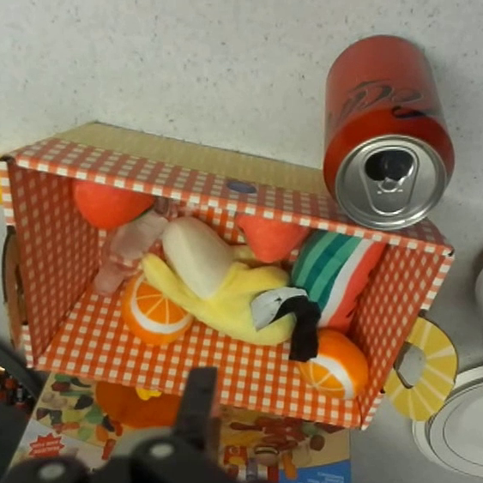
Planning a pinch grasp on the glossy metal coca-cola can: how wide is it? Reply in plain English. About 6.0 centimetres.
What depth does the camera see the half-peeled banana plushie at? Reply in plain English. I'd say 45.0 centimetres.
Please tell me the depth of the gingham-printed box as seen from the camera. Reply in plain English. I'd estimate 41.1 centimetres.
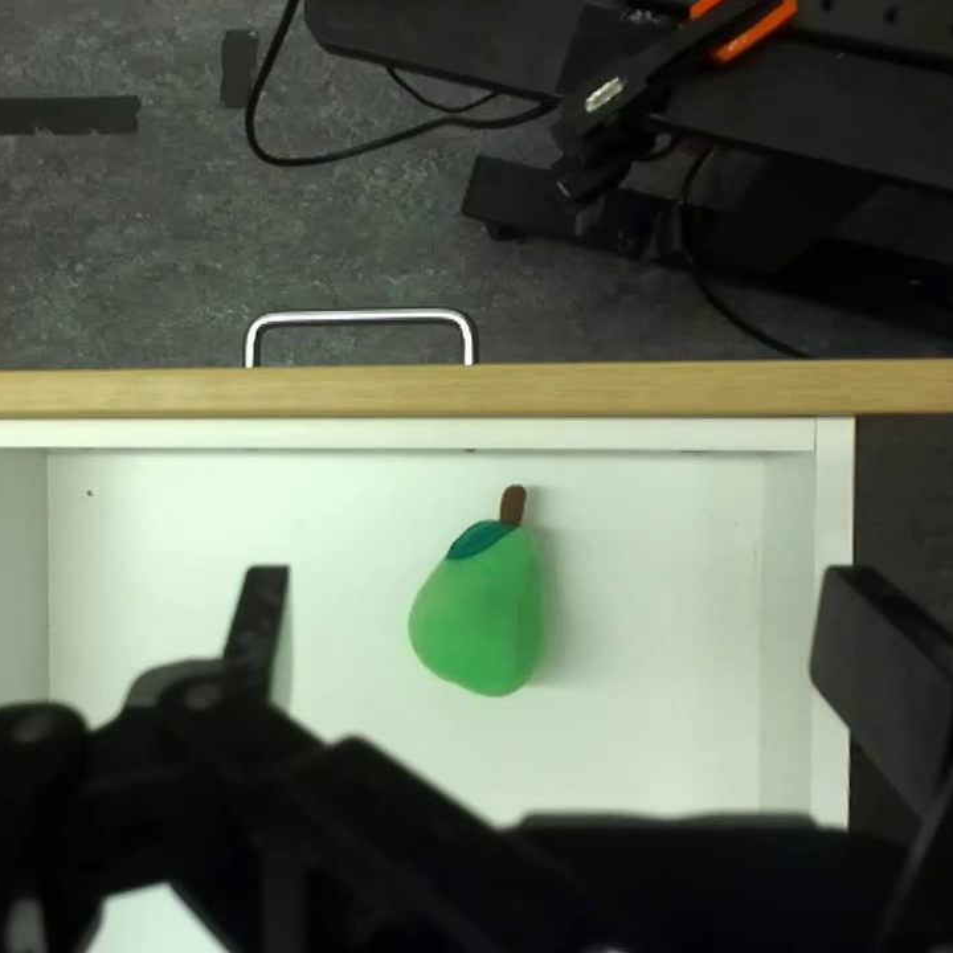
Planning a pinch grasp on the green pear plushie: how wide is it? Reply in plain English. About 5.3 centimetres.
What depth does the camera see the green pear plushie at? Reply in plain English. I'd say 39.6 centimetres.
